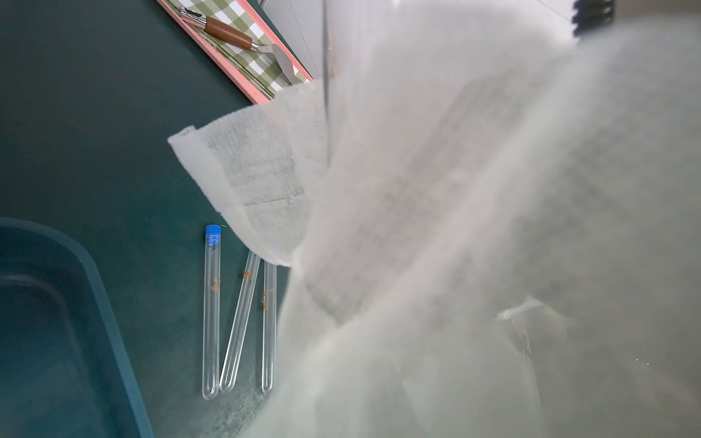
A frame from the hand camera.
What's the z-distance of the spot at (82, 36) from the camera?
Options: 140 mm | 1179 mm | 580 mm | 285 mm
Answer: 285 mm
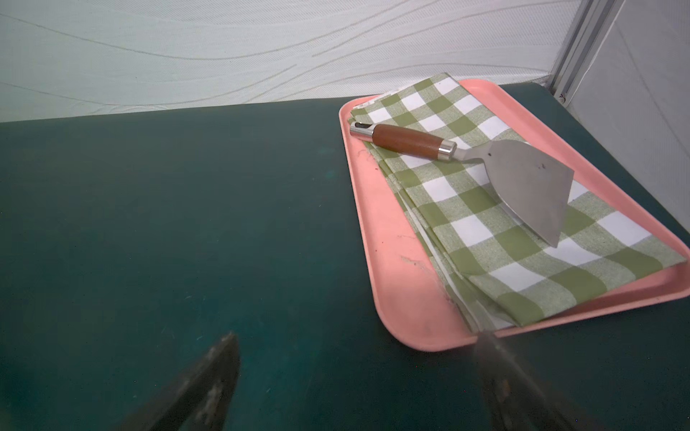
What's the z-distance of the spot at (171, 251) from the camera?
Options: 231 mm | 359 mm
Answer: 231 mm
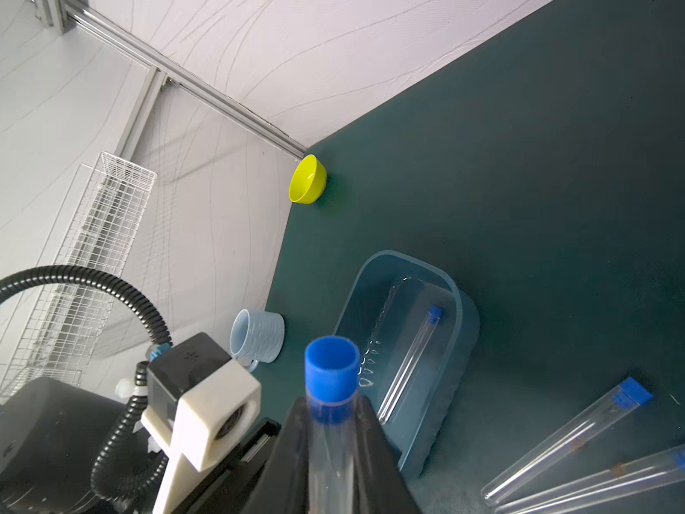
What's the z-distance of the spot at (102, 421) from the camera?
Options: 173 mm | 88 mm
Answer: 173 mm
